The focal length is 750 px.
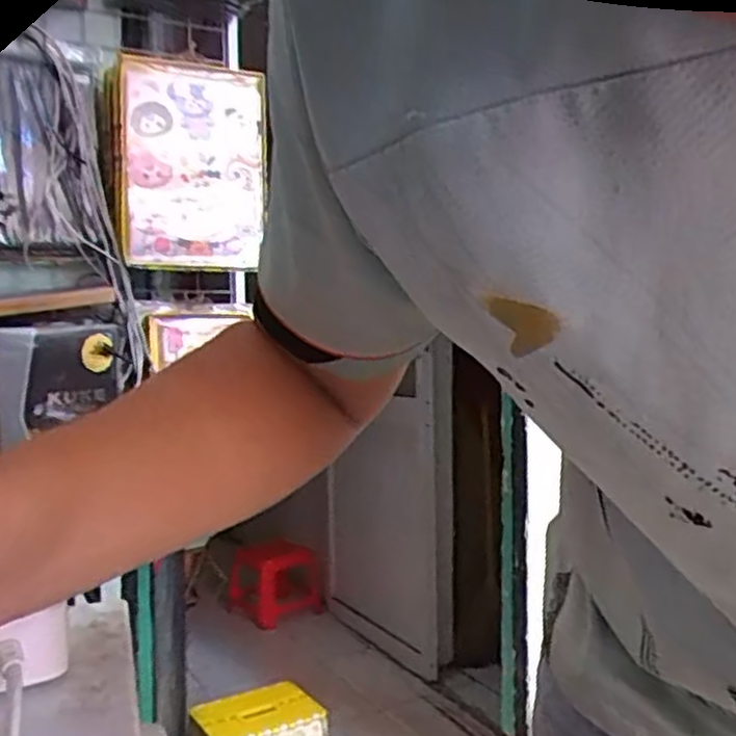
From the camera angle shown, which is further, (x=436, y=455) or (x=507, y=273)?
(x=436, y=455)

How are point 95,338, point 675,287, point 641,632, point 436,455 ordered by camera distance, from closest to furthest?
1. point 675,287
2. point 641,632
3. point 95,338
4. point 436,455

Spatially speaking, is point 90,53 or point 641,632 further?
point 90,53

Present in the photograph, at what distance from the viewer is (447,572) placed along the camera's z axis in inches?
91.98

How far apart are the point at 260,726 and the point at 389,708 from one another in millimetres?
572

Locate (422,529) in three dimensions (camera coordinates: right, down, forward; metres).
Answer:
(0.166, 0.493, 2.298)

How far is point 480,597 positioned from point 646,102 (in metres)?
2.312

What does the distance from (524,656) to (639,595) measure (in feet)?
4.069

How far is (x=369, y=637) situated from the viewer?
2.356 metres

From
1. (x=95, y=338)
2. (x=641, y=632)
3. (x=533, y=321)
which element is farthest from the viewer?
(x=95, y=338)

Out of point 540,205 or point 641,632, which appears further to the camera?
point 641,632

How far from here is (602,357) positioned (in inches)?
9.21

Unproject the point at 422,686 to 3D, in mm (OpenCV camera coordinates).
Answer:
(162, 944, 2234)

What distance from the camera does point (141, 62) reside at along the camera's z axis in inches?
37.26

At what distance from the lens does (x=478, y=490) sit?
2413 mm

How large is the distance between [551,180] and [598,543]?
0.811ft

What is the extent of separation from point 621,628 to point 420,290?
0.737 ft

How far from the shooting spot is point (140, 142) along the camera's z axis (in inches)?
37.85

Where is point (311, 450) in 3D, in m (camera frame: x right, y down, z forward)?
(-0.031, 0.046, 0.419)

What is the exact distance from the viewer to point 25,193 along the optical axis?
93.0 cm

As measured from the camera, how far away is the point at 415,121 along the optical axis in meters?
0.241

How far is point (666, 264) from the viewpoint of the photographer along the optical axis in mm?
217
